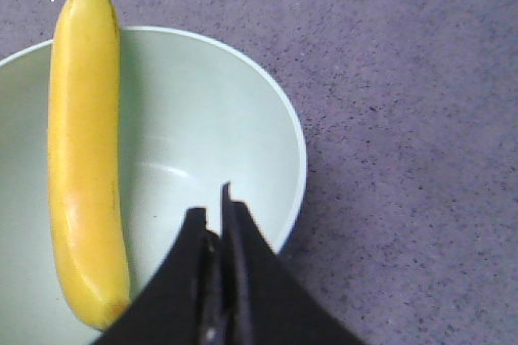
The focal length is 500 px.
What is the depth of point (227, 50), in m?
0.29
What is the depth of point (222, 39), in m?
0.46
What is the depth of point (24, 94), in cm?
30.8
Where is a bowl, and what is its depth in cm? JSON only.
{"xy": [222, 119], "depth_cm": 31.9}
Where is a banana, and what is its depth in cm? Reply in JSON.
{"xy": [84, 160], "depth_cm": 28.2}
